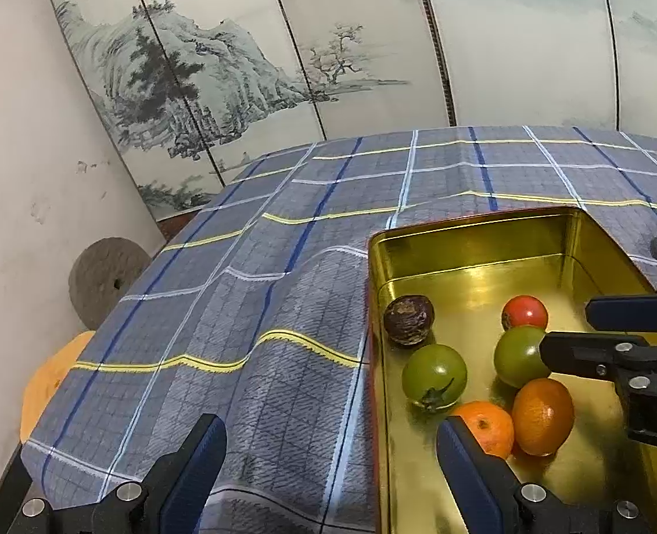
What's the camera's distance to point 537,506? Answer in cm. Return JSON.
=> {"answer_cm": 5.7}
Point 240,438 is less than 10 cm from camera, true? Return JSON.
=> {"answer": false}
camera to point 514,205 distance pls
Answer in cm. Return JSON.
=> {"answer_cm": 33.8}
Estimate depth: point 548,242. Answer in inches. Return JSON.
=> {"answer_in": 10.0}
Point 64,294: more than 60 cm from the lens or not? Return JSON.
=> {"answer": true}
